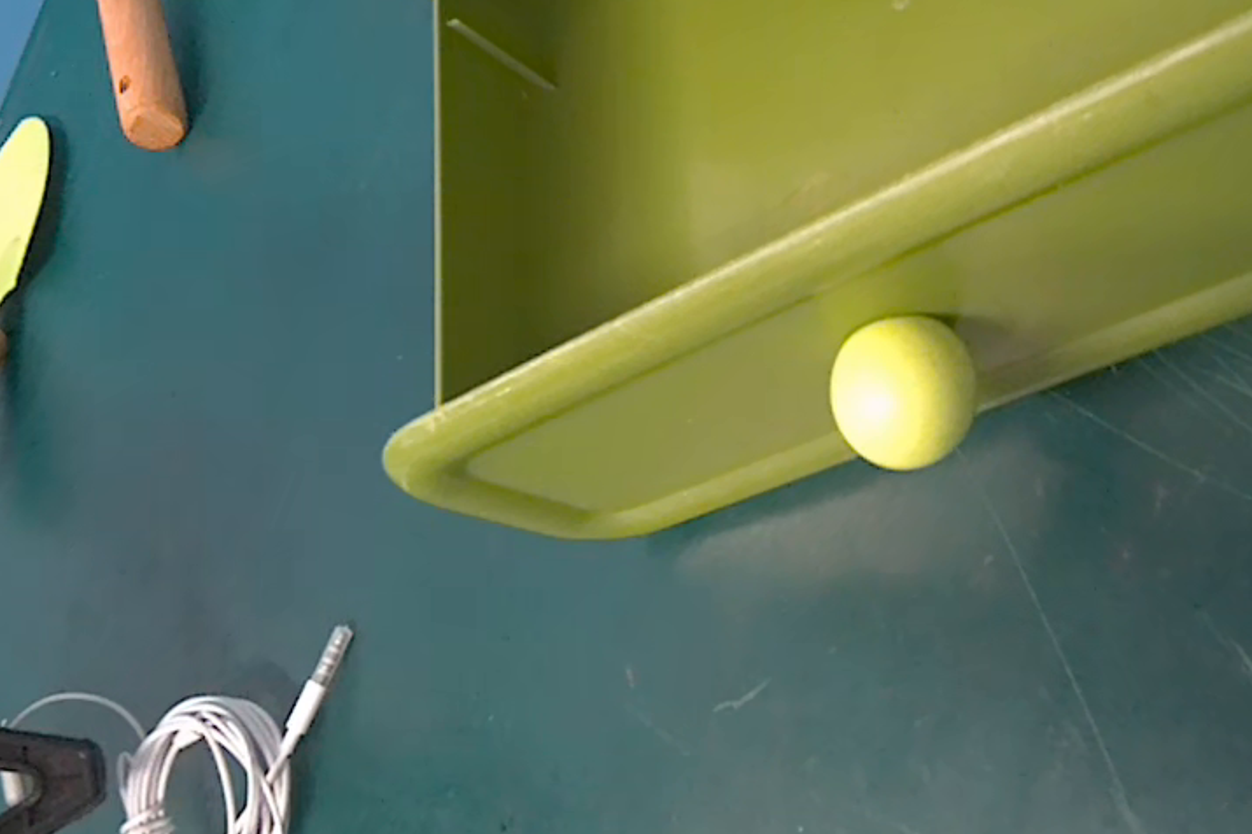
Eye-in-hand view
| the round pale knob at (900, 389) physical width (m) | 0.023 |
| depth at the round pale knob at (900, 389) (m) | 0.184 |
